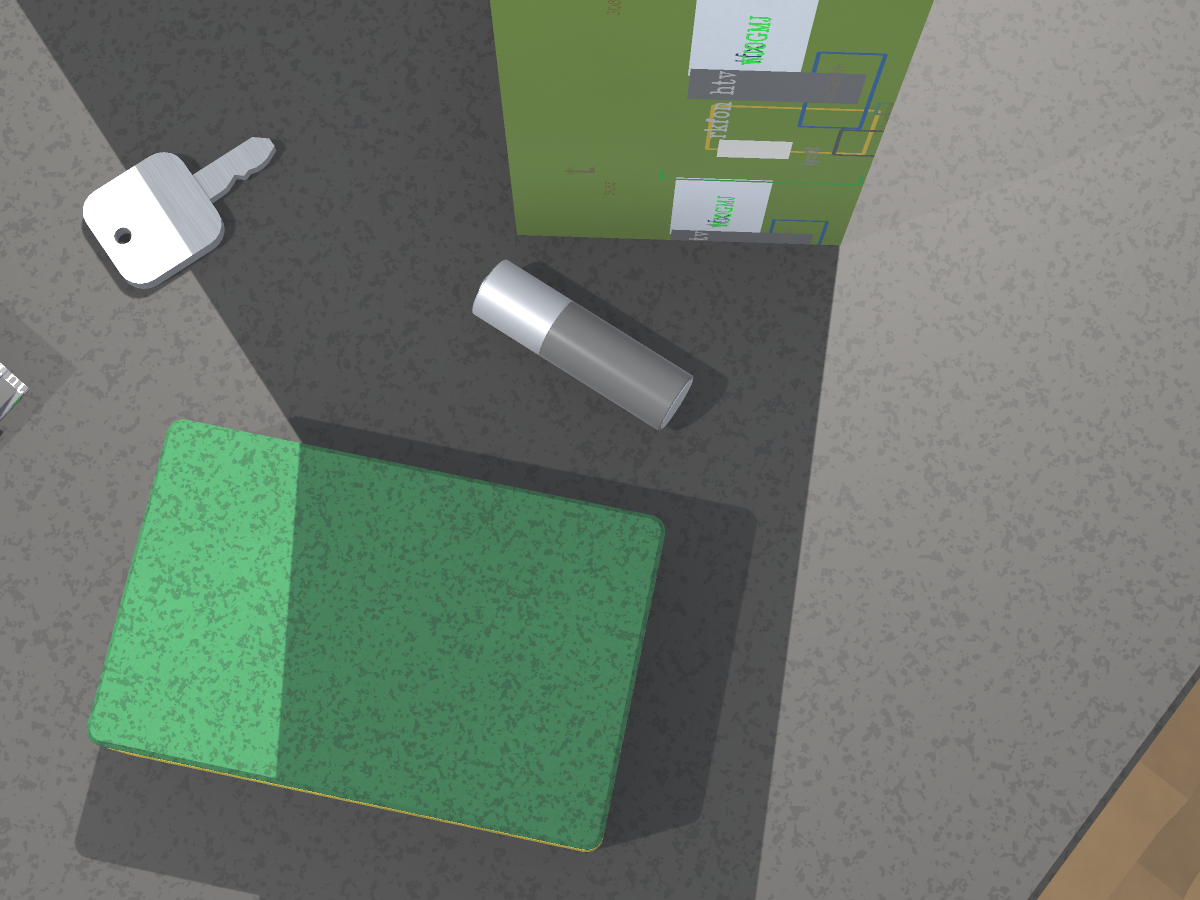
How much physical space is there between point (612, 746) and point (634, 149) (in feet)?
0.39

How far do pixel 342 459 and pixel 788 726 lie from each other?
0.365 ft

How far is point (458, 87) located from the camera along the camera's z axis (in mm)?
433

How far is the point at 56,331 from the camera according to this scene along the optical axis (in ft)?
1.37

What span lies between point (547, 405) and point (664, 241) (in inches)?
1.86

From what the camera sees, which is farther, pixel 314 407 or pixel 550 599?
pixel 314 407

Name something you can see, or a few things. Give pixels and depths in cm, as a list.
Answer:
- battery [582, 344]: 40.3 cm
- sponge [380, 635]: 37.4 cm

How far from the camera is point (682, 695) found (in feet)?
1.31

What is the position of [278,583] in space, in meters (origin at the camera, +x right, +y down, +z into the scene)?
(-0.065, 0.027, 0.376)

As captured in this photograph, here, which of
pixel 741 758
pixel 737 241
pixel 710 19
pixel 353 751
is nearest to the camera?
pixel 710 19

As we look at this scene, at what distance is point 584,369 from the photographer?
0.41m

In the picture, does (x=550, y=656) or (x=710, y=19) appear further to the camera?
(x=550, y=656)

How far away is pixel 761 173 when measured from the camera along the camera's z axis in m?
0.38

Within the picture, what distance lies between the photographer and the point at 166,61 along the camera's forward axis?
0.43 m

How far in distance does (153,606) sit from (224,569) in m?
0.02

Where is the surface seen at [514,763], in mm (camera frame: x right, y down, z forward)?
(-17, 62, 368)

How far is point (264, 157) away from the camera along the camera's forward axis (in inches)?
16.73

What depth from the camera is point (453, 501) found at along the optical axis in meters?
0.38
